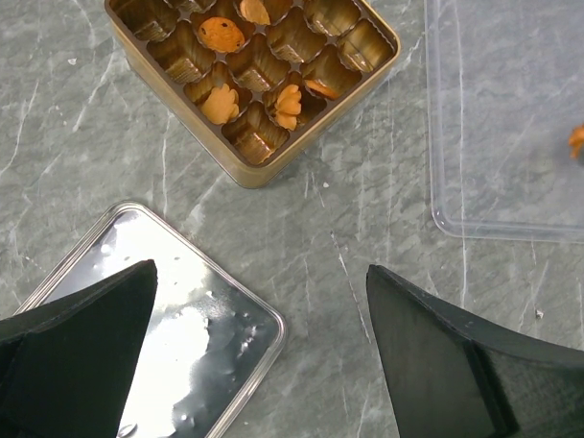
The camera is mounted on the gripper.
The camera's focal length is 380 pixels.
Where does the metal tray at (x=214, y=339) sit laterally compared with the fingertips? Use m.
left by 0.047

I need the distance from the fingertips to the square golden-brown divided tin at (x=327, y=44). Use m.
0.243

Distance from the jaw tips to the metal tray at (x=214, y=339) along the approach axis? Use m.
0.047

